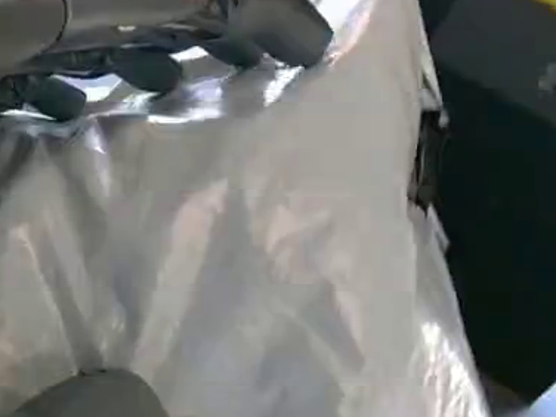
The spot at pixel [513, 386] lies at roughly 0.257 meters from the camera.
The camera sees the spot at pixel [541, 150] at a depth of 0.216 meters.
Measured from the camera, the spot at pixel [491, 123] is 0.216 meters away.
The distance between the lens and the spot at pixel [479, 260] is 0.238 meters.
